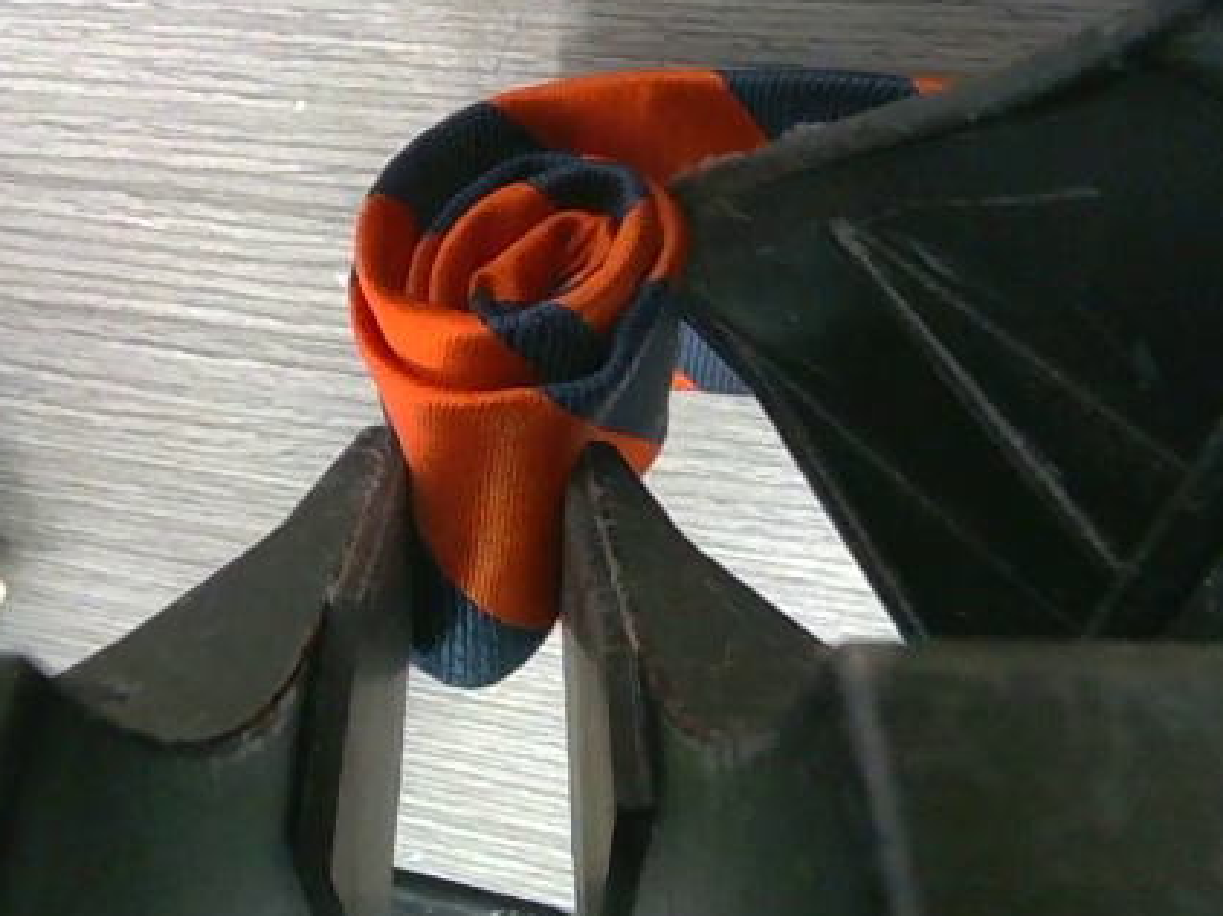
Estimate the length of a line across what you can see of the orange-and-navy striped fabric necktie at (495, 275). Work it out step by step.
Actual size ≈ 4.0 cm
Edges: (368, 201), (673, 380)
Size in pixels = √((673 - 368)² + (380 - 201)²) = 354 px
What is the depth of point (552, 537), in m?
0.13
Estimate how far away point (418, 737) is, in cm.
25.9
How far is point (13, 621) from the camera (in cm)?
27.9
